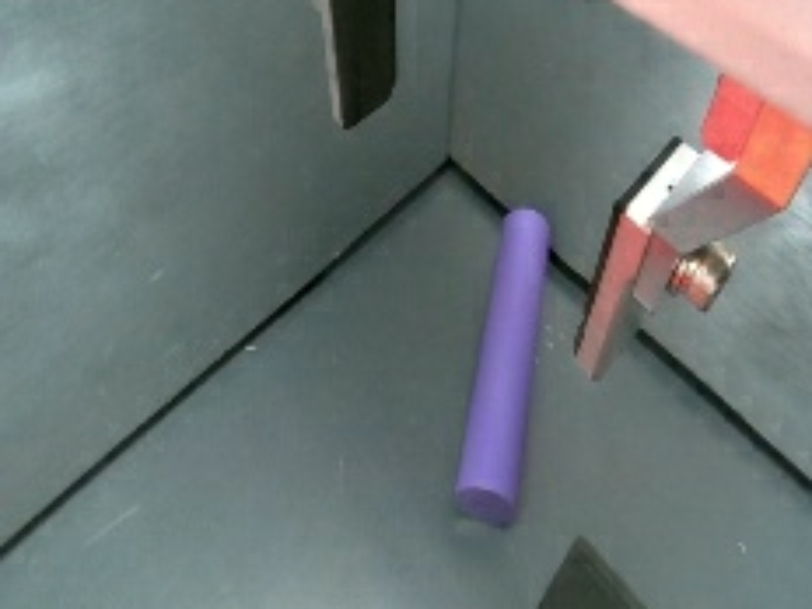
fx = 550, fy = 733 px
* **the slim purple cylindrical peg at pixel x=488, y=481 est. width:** 3 cm.
